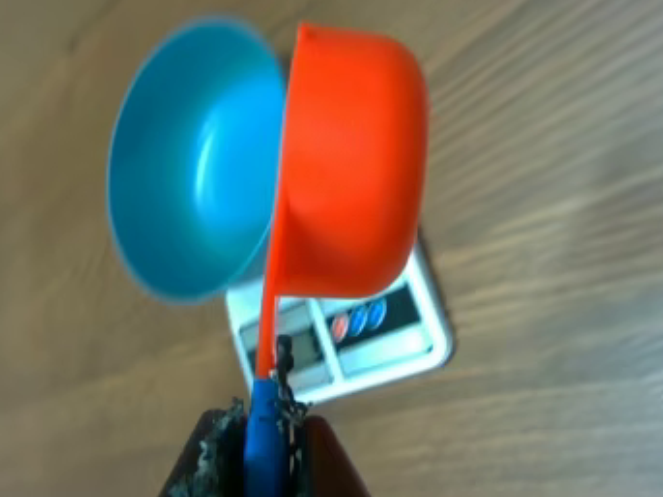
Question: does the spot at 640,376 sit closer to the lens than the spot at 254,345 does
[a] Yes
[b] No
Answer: a

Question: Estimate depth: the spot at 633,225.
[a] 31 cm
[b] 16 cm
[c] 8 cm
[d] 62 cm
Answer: a

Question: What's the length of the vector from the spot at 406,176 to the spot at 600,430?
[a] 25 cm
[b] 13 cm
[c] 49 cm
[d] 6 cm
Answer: a

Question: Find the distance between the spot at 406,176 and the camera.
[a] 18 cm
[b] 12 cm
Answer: b

